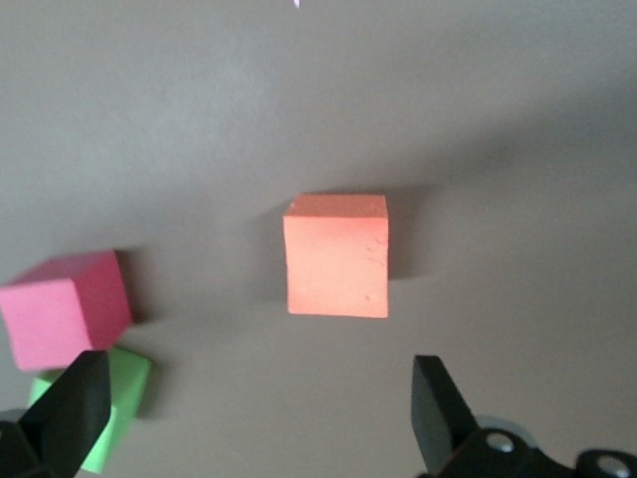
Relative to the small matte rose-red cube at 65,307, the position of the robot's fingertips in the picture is lower.
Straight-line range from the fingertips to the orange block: 5.6 inches.
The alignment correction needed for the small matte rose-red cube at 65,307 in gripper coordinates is 5.5 inches to the left and 1.3 inches down.
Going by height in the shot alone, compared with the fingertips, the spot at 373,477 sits lower.
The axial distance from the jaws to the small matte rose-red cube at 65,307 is 6.6 inches.
